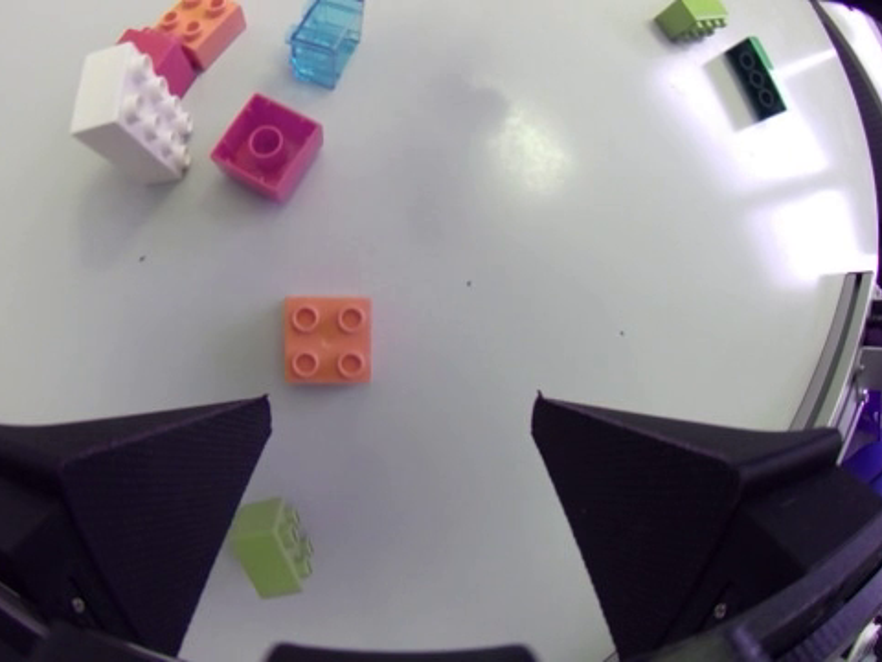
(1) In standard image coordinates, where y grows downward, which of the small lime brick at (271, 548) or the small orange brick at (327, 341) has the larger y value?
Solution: The small lime brick
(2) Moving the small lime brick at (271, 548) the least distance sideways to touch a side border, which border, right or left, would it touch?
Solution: Left
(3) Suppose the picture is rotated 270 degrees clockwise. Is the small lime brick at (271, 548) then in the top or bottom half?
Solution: Bottom
